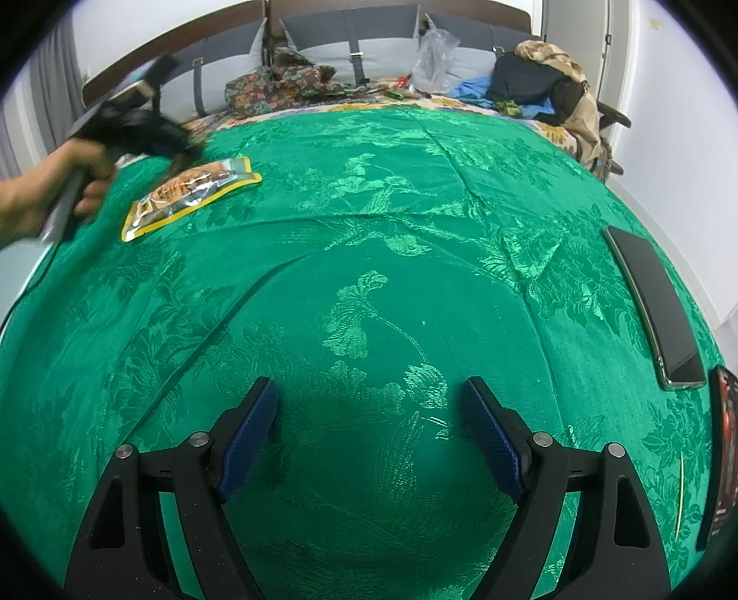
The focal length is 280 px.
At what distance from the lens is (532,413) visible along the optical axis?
0.107 m

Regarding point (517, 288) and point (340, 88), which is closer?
point (517, 288)

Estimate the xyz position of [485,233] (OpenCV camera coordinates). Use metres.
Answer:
(0.085, -0.051, 0.184)

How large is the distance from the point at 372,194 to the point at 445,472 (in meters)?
0.200

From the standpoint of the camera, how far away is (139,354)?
0.131m

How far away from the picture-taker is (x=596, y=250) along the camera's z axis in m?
0.176

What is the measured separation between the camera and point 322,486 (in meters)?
0.095

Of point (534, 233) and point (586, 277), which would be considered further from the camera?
point (534, 233)

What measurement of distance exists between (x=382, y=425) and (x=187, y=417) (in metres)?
0.093

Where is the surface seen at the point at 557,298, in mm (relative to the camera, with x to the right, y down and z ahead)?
(119, -4, 146)

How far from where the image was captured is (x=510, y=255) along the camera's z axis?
0.169m

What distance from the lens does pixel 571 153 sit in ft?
2.215

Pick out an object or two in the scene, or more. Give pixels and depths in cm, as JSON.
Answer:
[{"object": "green bedspread", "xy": [369, 231], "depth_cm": 18.6}]

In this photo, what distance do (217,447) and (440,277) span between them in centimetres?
13.8

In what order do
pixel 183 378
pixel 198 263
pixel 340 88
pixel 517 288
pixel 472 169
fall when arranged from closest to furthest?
pixel 183 378
pixel 517 288
pixel 198 263
pixel 472 169
pixel 340 88

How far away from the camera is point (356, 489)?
9.4 cm

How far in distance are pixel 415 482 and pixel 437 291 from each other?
0.320 feet

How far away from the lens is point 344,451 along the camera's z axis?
0.104 meters
